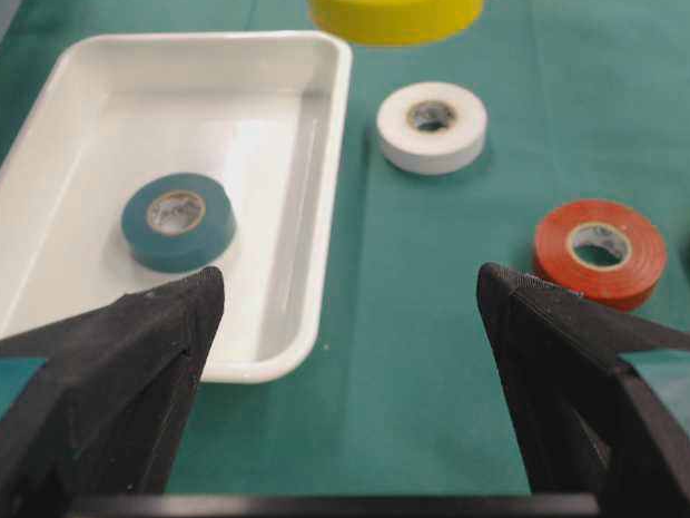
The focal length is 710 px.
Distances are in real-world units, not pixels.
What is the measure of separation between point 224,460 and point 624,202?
11.73 inches

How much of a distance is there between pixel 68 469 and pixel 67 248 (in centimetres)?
40.8

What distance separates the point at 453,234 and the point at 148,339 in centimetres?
35.4

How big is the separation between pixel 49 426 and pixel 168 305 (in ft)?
0.14

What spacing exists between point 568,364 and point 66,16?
64.6 cm

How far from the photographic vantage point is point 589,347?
10.8cm

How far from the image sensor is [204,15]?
0.62m

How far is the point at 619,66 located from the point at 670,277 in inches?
7.87

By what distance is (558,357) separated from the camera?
0.12 m

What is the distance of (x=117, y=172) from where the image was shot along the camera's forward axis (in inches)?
20.15

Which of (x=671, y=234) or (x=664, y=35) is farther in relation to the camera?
(x=664, y=35)

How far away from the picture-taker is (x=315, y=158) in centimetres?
49.9

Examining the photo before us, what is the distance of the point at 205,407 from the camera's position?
0.39 m

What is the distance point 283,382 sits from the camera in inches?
15.73

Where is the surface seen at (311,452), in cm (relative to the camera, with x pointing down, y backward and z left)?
(10.2, -37.4, 1.8)

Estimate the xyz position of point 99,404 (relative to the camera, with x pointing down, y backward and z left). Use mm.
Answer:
(21, -100, 35)

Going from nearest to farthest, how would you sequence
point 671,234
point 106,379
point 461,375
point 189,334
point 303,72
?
point 106,379 < point 189,334 < point 461,375 < point 671,234 < point 303,72

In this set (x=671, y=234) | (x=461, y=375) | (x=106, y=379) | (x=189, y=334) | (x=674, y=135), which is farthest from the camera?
(x=674, y=135)

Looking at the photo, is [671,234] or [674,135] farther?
[674,135]

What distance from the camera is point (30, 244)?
469 millimetres

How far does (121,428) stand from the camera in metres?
0.13

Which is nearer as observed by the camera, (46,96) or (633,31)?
(46,96)

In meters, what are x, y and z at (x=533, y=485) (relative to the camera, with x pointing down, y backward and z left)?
(0.042, -0.133, -0.035)
